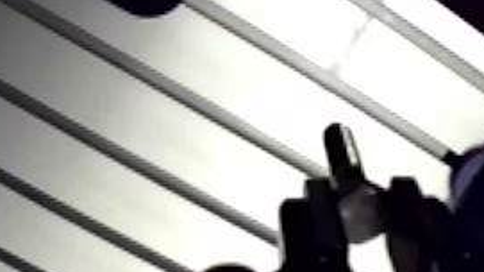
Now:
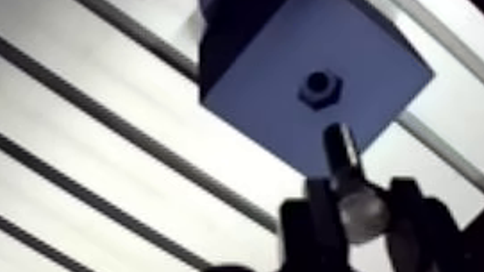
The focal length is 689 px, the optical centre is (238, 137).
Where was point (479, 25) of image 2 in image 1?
out of view
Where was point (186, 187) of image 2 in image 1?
out of view
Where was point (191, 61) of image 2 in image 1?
hidden
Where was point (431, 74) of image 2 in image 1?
out of view
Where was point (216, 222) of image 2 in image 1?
out of view
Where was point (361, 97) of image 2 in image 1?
out of view
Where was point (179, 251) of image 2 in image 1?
out of view
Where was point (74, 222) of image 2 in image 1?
out of view
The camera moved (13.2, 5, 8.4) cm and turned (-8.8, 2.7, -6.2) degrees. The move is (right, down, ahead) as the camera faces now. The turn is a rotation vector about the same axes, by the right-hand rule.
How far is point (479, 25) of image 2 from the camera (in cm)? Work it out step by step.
Match in image 1: out of view, so can't triangulate
Estimated depth ≈ 35.7 cm
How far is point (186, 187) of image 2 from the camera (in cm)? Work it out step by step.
Match in image 1: out of view, so can't triangulate
Estimated depth ≈ 39.5 cm
